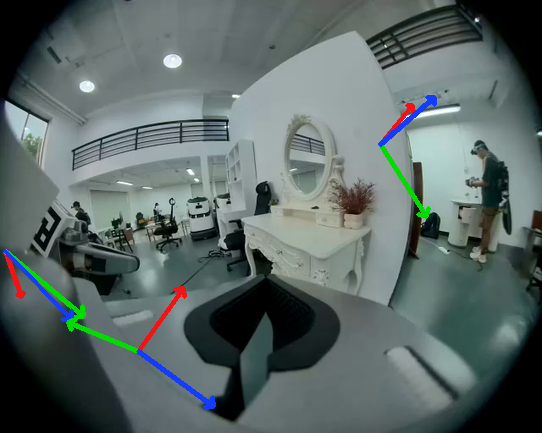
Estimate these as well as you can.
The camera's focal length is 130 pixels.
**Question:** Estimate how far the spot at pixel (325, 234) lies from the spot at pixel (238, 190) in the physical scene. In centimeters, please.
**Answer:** The distance is about 200 centimeters.

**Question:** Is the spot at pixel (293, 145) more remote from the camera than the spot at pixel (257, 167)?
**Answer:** No.

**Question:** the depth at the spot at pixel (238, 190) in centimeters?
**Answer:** 233 centimeters.

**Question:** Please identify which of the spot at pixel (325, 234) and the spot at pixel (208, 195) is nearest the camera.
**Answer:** The spot at pixel (325, 234), it seems.

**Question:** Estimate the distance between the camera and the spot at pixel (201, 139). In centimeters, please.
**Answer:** 341 centimeters, roughly.

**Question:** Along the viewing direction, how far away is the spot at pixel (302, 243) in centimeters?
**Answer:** That's 52 centimeters.

